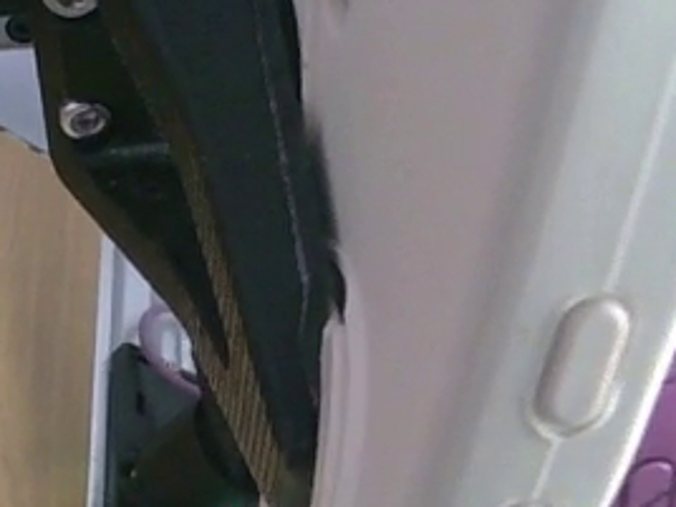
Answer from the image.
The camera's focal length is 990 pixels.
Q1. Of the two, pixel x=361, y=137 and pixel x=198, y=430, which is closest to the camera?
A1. That would be pixel x=361, y=137.

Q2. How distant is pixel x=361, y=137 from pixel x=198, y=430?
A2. 0.436 m

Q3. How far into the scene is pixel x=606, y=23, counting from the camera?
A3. Looks like 0.047 m.

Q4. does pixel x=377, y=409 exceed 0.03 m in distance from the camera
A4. Yes.

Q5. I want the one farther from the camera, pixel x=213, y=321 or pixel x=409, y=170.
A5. Pixel x=213, y=321 is the farther one.

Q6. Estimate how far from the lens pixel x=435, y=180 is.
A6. The camera is 0.062 m from pixel x=435, y=180.

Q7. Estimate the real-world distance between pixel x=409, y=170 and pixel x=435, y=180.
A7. About 0.004 m apart.

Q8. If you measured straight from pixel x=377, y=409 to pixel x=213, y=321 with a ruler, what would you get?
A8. ~0.043 m

